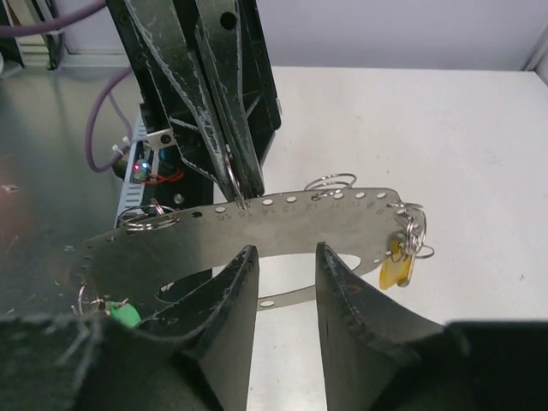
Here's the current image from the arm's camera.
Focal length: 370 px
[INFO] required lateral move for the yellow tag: right
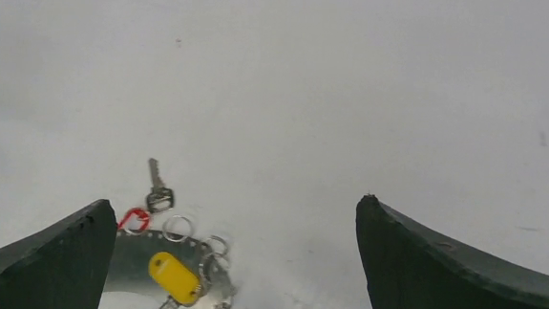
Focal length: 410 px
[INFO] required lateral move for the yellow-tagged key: left
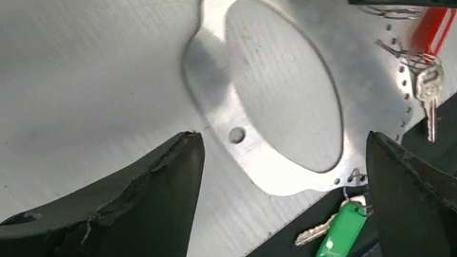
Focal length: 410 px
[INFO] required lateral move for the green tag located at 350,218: right
